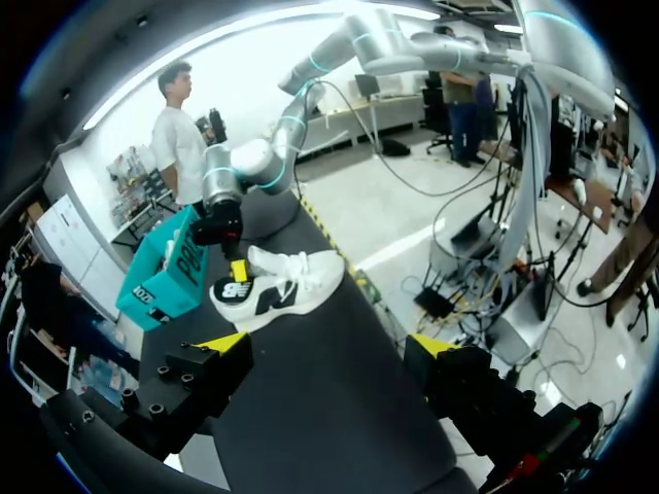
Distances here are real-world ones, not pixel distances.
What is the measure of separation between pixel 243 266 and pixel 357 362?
0.277 metres

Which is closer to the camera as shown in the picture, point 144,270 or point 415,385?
point 415,385

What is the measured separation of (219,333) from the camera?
0.451 metres

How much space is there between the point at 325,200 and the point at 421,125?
2.914m

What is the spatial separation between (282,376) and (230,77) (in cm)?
333.9

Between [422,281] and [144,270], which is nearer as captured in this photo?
[144,270]

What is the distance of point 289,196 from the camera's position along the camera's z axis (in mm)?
849

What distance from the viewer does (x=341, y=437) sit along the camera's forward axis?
0.248 m

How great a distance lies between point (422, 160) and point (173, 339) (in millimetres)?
3063

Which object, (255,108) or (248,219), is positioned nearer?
(248,219)

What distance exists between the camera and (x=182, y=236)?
0.573 metres

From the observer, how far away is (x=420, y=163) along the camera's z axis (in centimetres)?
248.9

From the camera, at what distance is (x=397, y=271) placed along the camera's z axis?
140.6 centimetres

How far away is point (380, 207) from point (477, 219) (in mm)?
1160

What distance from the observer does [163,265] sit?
0.754 metres

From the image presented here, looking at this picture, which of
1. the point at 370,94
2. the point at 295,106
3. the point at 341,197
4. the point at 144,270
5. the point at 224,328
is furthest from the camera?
the point at 370,94

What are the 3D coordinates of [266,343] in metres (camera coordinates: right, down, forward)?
(-0.130, 0.188, 0.410)

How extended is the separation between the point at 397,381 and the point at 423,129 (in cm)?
447.2

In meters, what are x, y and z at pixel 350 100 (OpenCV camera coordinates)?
(0.344, -2.408, 2.826)

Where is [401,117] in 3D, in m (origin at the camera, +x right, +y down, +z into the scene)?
(1.345, -2.509, 3.337)

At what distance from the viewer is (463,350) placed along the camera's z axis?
0.231 feet

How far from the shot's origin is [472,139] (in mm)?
1880

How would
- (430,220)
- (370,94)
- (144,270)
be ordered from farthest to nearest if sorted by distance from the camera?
(370,94) > (430,220) > (144,270)
